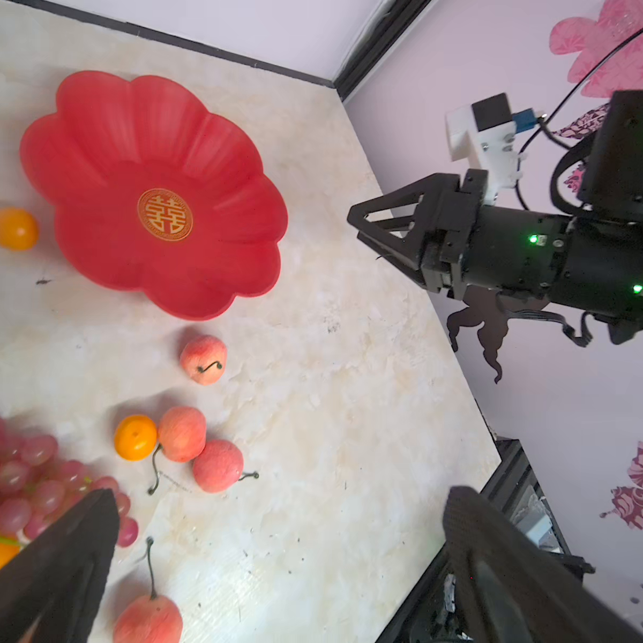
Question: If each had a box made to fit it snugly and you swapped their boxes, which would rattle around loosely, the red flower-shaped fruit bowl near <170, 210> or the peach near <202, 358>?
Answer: The peach.

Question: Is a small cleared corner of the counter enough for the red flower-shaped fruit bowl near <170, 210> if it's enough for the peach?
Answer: No.

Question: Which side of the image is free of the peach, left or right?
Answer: Right.

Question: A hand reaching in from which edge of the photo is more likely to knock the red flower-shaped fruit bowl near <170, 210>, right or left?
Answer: Left.

